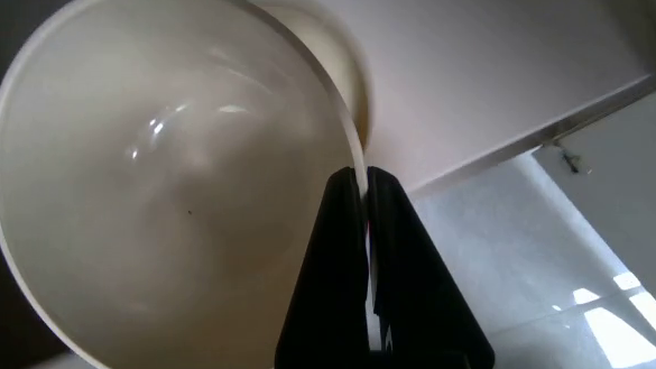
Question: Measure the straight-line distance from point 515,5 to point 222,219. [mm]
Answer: 199 mm

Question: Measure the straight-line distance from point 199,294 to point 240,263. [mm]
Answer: 23 mm

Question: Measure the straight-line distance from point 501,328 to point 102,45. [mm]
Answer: 624 mm

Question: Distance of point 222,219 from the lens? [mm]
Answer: 182 mm

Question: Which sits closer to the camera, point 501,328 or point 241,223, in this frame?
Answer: point 241,223

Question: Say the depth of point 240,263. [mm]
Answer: 178 mm

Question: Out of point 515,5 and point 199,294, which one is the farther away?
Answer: point 515,5

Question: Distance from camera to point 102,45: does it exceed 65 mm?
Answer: yep

